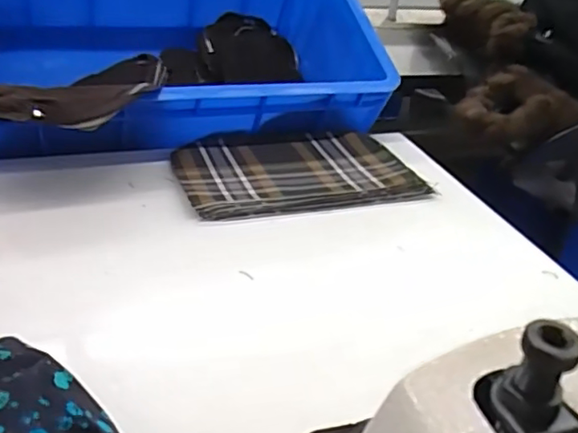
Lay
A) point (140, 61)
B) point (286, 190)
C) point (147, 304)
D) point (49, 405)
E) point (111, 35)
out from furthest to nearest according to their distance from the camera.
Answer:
point (111, 35) > point (140, 61) > point (286, 190) > point (147, 304) > point (49, 405)

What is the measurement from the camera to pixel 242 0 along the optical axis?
931 millimetres

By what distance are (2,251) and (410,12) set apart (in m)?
0.939

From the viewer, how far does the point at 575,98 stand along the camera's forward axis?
965 mm

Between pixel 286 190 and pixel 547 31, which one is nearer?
pixel 286 190

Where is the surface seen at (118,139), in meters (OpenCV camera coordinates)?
(-0.191, -0.086, 0.638)

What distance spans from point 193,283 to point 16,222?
0.177 m

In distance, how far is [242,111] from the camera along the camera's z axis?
2.215ft

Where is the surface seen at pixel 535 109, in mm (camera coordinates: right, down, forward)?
(405, -176, 935)

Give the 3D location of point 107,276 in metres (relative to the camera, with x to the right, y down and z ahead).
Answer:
(-0.150, 0.050, 0.473)

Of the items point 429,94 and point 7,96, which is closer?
point 7,96

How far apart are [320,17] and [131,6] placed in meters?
0.300

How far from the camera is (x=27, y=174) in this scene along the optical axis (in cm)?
58.9

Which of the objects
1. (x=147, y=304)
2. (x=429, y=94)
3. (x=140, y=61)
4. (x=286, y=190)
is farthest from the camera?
(x=429, y=94)

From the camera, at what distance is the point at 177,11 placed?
912 mm

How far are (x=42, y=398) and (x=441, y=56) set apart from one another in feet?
3.436

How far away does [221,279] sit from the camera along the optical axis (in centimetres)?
48.6

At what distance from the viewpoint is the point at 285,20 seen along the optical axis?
3.218 feet

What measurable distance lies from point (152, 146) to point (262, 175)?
0.475 ft

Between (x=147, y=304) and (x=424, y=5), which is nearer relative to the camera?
(x=147, y=304)

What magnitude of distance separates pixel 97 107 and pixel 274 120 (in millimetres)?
247

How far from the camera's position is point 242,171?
0.616 meters

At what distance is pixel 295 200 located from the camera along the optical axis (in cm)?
58.9
